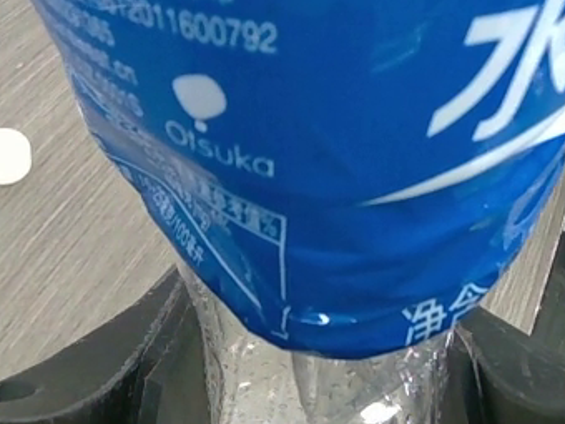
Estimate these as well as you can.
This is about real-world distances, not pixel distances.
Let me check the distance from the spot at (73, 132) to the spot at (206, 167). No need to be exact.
about 375 millimetres
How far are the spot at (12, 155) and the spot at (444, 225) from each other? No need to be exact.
about 364 millimetres
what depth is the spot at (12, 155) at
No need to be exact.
about 385 millimetres
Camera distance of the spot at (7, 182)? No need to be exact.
about 383 millimetres
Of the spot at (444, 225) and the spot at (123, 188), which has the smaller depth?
the spot at (444, 225)
